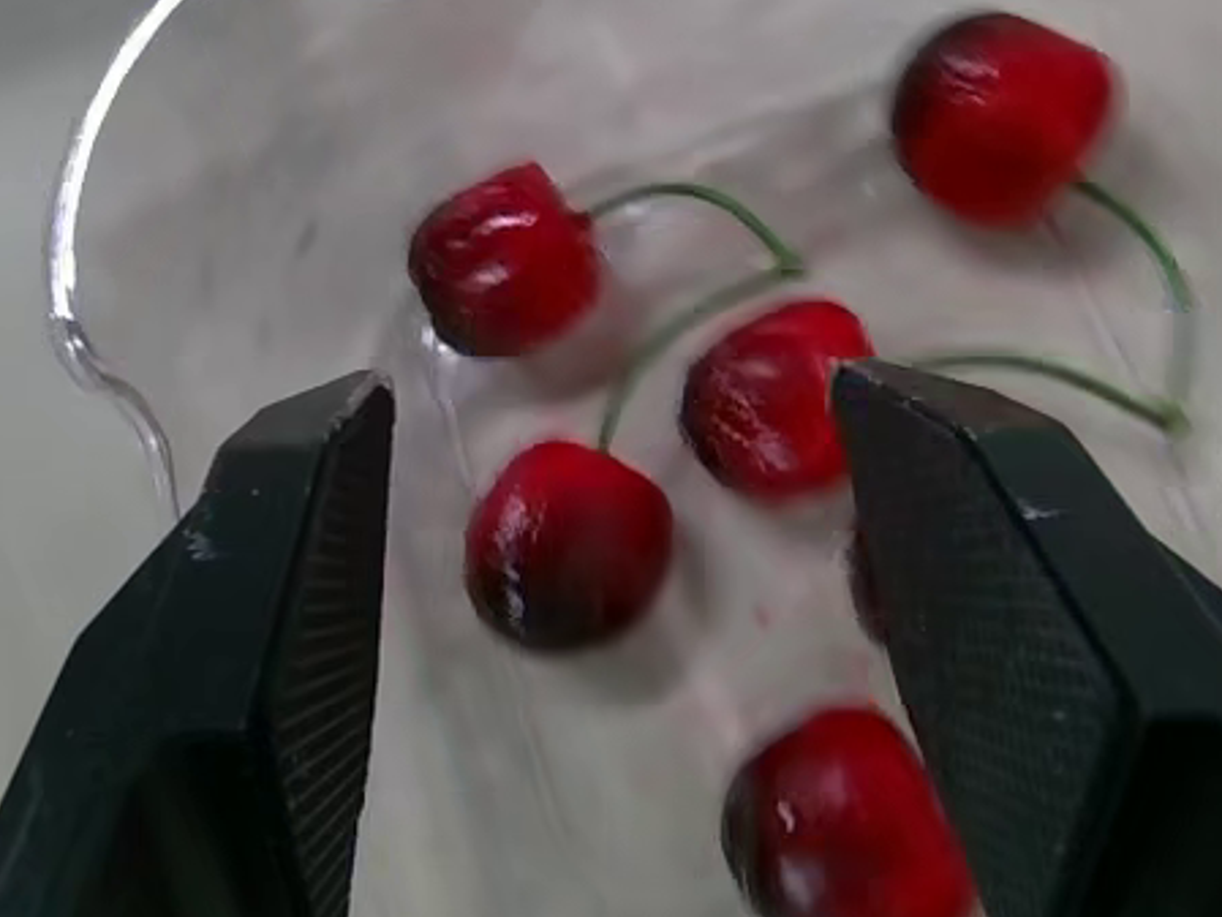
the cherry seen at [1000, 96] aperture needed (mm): 29
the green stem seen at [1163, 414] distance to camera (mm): 160
